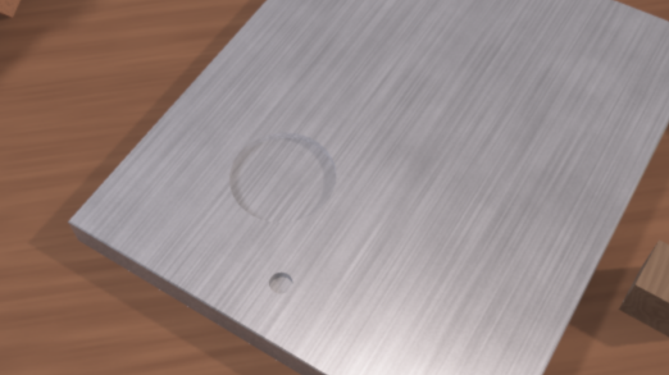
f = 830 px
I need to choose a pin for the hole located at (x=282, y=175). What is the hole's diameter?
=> 4.0 centimeters
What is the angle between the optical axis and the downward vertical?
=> 32°
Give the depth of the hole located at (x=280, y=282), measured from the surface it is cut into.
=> 0.4 centimeters
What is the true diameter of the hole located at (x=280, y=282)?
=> 0.8 centimeters
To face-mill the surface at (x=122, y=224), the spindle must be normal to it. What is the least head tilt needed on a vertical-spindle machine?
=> 0°
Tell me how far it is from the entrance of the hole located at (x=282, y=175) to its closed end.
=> 0.4 centimeters
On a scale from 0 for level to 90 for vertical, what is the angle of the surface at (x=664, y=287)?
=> 0°
